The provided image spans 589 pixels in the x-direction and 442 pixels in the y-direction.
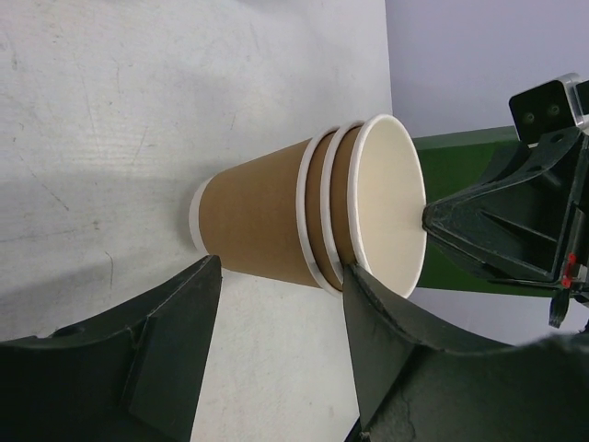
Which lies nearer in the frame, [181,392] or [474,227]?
[181,392]

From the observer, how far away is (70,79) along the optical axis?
6.99 inches

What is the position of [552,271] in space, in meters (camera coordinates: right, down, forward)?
(0.146, 0.026, 0.201)

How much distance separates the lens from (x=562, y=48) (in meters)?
0.54

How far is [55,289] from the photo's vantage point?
170 mm

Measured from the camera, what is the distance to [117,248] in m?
0.20

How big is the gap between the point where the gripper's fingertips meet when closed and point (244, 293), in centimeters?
14.7

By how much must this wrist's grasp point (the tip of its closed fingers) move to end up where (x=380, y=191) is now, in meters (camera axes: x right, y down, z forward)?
(0.053, -0.035, 0.049)

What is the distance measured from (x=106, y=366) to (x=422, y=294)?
0.73m

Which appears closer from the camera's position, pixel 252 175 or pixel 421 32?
pixel 252 175

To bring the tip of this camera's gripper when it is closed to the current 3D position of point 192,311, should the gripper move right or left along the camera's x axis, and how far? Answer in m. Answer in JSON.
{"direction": "left", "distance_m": 0.026}

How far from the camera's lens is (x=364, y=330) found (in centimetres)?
10.1

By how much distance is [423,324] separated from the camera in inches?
3.21

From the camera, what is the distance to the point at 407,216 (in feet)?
0.67

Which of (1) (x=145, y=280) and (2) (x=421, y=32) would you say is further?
(2) (x=421, y=32)

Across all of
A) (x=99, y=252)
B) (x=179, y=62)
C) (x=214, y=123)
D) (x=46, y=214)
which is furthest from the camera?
(x=214, y=123)

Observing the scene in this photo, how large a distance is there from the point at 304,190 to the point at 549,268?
155 millimetres

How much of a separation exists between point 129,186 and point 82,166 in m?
0.03

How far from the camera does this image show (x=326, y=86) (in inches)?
16.48

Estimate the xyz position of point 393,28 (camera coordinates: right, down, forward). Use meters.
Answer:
(0.183, -0.356, 0.649)

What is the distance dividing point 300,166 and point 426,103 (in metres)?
0.58

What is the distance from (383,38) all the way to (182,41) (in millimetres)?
467

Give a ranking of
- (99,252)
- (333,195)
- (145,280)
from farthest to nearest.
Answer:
1. (145,280)
2. (99,252)
3. (333,195)

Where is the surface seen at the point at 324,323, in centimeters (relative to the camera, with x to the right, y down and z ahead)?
(3.5, 11.0, 40.3)

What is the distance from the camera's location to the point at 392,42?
65.4 cm

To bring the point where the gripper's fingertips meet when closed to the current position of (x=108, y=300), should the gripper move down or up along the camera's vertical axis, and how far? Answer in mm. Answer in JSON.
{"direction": "down", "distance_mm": 23}

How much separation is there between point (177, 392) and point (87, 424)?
0.04 m
